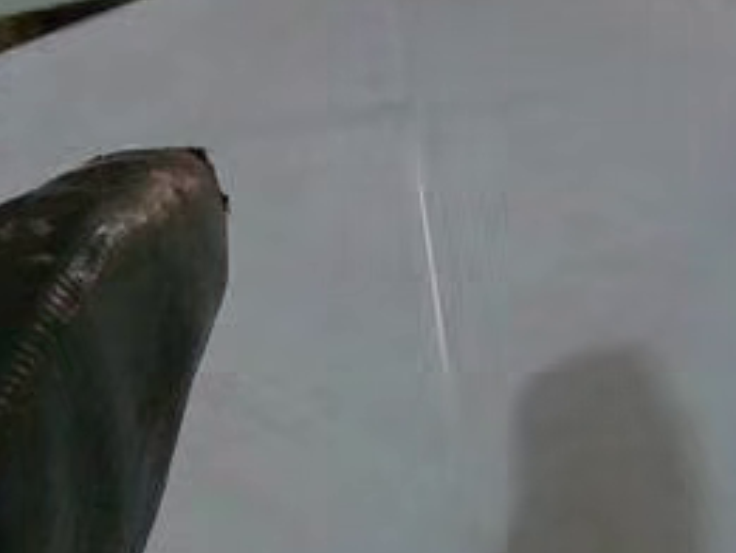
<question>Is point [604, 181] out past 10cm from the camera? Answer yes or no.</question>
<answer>Yes</answer>
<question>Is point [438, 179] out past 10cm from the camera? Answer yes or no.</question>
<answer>Yes</answer>
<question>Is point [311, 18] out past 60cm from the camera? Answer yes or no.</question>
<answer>No</answer>
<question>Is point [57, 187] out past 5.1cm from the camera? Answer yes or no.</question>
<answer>Yes</answer>
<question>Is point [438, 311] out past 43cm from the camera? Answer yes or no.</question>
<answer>No</answer>
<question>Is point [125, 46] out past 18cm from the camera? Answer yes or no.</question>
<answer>Yes</answer>
